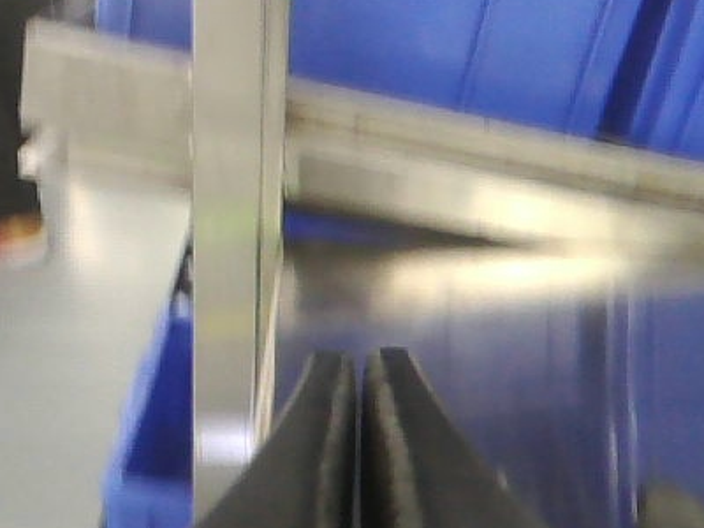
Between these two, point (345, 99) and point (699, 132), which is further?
point (699, 132)

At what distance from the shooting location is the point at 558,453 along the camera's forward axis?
16.51 inches

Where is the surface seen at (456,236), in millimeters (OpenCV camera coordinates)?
(80, -21, 660)

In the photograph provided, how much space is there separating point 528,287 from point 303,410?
499 millimetres

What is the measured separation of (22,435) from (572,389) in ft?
4.72

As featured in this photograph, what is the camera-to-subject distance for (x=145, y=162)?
671 mm

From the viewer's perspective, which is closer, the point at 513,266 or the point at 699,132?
the point at 513,266

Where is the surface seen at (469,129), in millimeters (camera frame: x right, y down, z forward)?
(91, -104, 669)

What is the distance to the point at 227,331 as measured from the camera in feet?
2.17

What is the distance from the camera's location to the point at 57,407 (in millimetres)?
1767

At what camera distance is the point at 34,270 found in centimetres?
229.7

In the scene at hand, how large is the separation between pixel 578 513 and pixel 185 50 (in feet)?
1.53

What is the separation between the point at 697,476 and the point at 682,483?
0.039ft

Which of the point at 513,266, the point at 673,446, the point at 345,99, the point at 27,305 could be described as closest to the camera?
the point at 673,446

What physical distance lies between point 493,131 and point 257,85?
194 mm

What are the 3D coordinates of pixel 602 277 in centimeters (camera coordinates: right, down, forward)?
(17.5, 0.9, 61.2)

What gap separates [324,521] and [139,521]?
79.5 centimetres

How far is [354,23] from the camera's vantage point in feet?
2.36

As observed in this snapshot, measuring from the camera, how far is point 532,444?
42.4 cm

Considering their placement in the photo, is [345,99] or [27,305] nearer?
[345,99]

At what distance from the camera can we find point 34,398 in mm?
1793

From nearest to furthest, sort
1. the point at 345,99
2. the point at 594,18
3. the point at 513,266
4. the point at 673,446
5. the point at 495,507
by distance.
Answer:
the point at 495,507 → the point at 673,446 → the point at 513,266 → the point at 345,99 → the point at 594,18

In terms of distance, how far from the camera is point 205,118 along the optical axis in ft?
1.95
